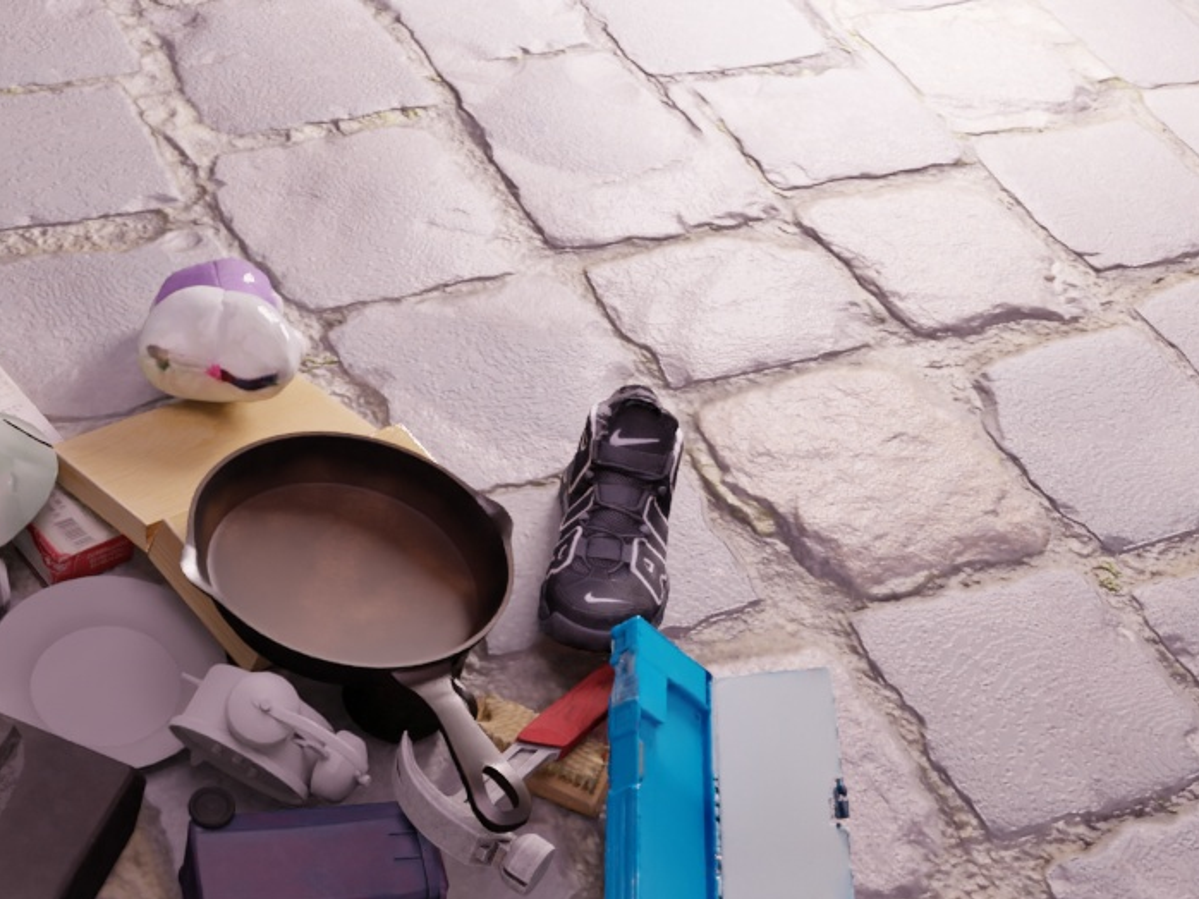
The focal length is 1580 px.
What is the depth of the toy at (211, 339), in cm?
129.1
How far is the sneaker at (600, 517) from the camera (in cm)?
120.0
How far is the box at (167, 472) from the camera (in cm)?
121.1
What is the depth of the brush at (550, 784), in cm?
112.9
